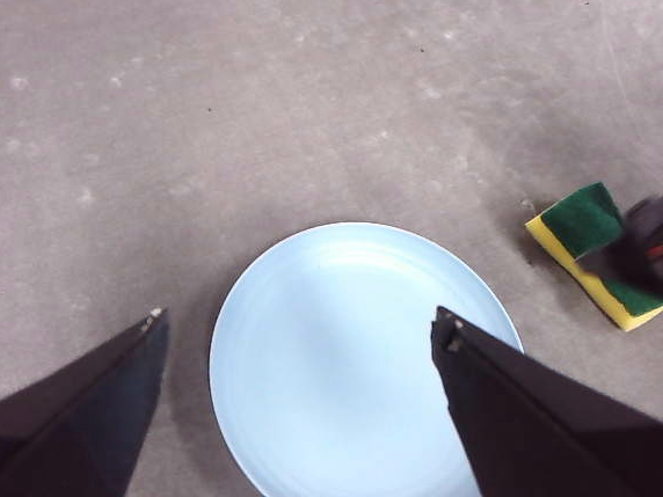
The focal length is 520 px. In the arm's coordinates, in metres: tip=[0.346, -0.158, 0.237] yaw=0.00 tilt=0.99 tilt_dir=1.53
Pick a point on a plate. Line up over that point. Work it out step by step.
Plate: pixel (329, 401)
Where the gripper would land: (277, 485)
Error right in the image ≈ 0.032 m
Error up in the image ≈ 0.050 m
Image right, in the arm's axes = (cos(yaw), sin(yaw)) = (cos(0.00), sin(0.00)) = (1.000, 0.000)
Image up, in the arm's axes = (-sin(yaw), cos(yaw)) = (0.000, 1.000)
Move = error right × image right + error up × image up = 0.032 × (1.000, 0.000) + 0.050 × (0.000, 1.000) = (0.032, 0.050) m
New position = tip + move = (0.346, -0.158) + (0.032, 0.050) = (0.378, -0.108) m
Length of the move = √(0.032² + 0.050²) = 0.059 m
Lined up already (within 0.02 m)? 0.059 ≥ 0.02, so no
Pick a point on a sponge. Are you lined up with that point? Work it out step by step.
Sponge: pixel (582, 224)
Where the gripper would land: (277, 485)
Error right in the image ≈ 0.223 m
Error up in the image ≈ 0.175 m
Image right, in the arm's axes = (cos(yaw), sin(yaw)) = (cos(0.00), sin(0.00)) = (1.000, 0.000)
Image up, in the arm's axes = (-sin(yaw), cos(yaw)) = (0.000, 1.000)
Move = error right × image right + error up × image up = 0.223 × (1.000, 0.000) + 0.175 × (0.000, 1.000) = (0.223, 0.175) m
New position = tip + move = (0.346, -0.158) + (0.223, 0.175) = (0.569, 0.017) m
Length of the move = √(0.223² + 0.175²) = 0.283 m
Lined up (within 0.02 m)? 0.283 ≥ 0.02, so no
